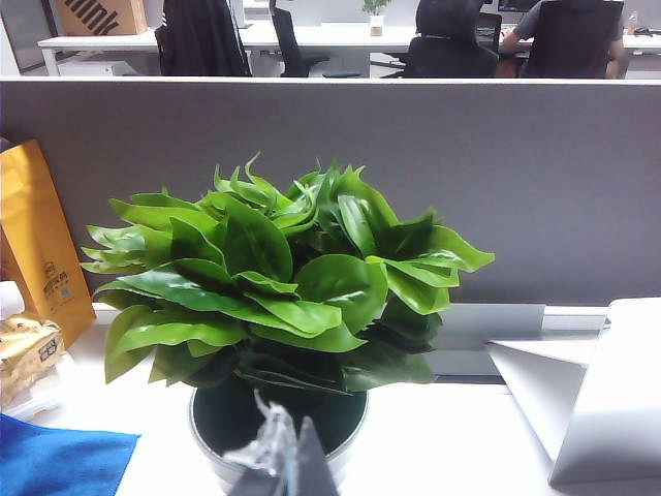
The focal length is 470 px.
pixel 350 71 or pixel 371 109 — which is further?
pixel 350 71

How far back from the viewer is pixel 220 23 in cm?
258.6

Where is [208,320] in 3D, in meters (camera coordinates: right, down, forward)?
(-0.074, 0.040, 0.265)

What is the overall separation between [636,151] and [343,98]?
0.372 m

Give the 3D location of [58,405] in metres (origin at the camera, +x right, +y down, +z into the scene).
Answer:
(-0.349, 0.194, 0.585)

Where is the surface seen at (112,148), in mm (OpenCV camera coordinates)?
(-289, -129, 600)

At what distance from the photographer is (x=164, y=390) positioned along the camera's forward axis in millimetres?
607

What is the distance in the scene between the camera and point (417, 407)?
0.579 metres

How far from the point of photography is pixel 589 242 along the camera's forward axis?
65.3cm

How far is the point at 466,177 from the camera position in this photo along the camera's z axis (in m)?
0.605

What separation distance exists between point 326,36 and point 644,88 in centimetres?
321.9

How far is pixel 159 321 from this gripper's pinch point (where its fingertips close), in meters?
0.192

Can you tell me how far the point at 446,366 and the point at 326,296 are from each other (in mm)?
408

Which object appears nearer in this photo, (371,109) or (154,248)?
(154,248)

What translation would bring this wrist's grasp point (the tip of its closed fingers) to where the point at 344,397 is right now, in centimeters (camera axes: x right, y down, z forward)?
(1.4, 9.7, 33.1)

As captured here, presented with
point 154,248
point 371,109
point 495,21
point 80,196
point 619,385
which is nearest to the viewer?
point 154,248

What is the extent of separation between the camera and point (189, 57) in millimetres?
2566

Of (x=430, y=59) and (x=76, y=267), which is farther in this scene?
(x=430, y=59)

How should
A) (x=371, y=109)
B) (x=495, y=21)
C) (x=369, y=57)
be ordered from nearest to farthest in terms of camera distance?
(x=371, y=109) < (x=495, y=21) < (x=369, y=57)

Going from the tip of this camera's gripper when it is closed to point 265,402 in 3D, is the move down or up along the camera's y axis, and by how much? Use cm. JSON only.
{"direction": "down", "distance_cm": 9.9}

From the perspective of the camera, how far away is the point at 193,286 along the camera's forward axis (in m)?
0.275

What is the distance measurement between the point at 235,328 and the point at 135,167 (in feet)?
1.404

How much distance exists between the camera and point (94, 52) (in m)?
3.418

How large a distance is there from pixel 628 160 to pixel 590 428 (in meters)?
0.347

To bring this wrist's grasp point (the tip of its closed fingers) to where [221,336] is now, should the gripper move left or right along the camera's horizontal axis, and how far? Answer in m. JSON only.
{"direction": "left", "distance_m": 0.055}

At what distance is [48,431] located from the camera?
52.7cm

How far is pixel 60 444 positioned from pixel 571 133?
68.7cm
